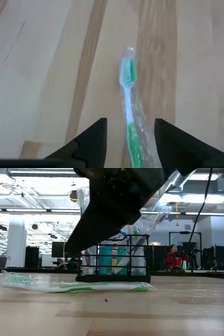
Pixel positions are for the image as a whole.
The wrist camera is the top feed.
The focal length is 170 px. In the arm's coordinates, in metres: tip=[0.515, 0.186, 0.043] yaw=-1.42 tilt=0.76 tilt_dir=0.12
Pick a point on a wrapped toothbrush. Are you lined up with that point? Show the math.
Wrapped toothbrush: at (130, 113)
Going straight down, the gripper lands at: (124, 137)
Error right in the picture ≈ 0.007 m
Error up in the picture ≈ 0.023 m
Picture right, in the arm's axes = (cos(yaw), sin(yaw)) = (cos(-1.42), sin(-1.42)) = (0.150, -0.989)
Picture up, in the arm's axes = (-sin(yaw), cos(yaw)) = (0.989, 0.150)
Move = error right × picture right + error up × picture up = 0.007 × (0.150, -0.989) + 0.023 × (0.989, 0.150) = (0.024, -0.003) m
Target = tip + move = (0.515, 0.186) + (0.024, -0.003) = (0.539, 0.183) m
Distance to move = √(0.024² + (-0.003)²) = 0.024 m
Lined up (within 0.02 m)? 0.024 ≥ 0.02, so no
